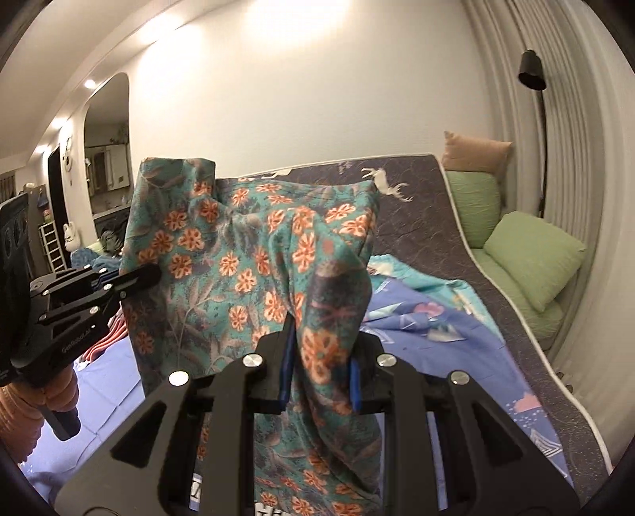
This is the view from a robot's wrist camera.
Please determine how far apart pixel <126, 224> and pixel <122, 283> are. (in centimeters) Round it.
152

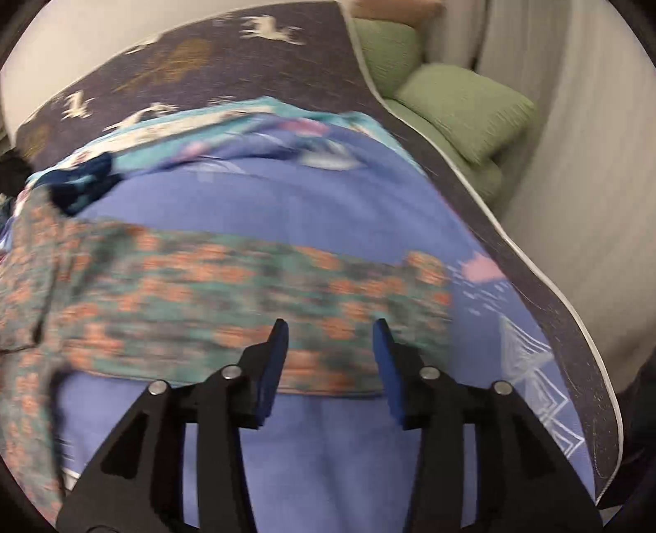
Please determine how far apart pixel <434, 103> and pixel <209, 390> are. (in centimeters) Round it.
94

